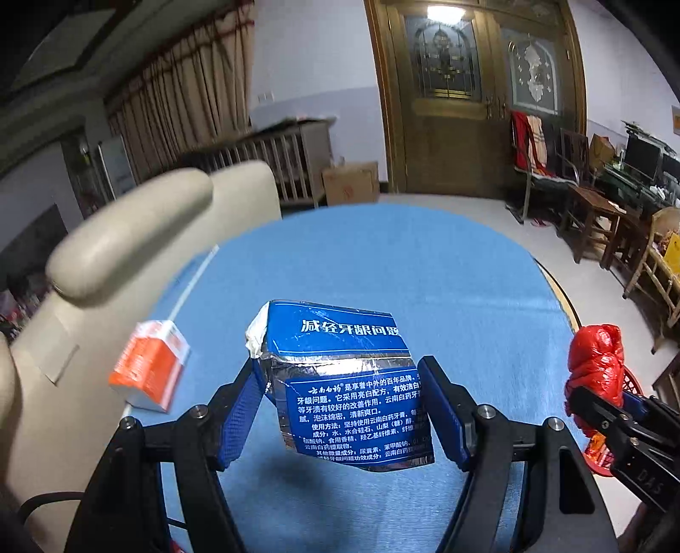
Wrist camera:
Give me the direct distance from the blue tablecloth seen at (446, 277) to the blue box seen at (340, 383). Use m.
about 0.39 m
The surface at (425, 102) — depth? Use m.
about 1.87 m
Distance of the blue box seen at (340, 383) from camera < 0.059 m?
no
